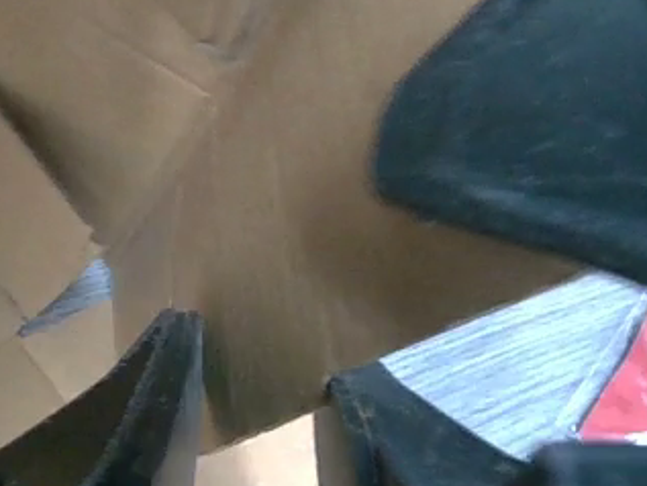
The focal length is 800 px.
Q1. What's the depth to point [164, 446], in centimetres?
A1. The camera is 9.0 centimetres from point [164, 446].

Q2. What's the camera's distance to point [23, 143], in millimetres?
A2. Approximately 168 millimetres.

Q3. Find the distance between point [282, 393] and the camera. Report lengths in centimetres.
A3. Estimated at 11.8 centimetres.

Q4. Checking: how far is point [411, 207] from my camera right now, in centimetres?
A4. 7.9 centimetres.

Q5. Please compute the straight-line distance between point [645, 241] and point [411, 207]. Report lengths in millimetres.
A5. roughly 25 millimetres

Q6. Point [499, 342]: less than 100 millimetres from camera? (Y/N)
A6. N

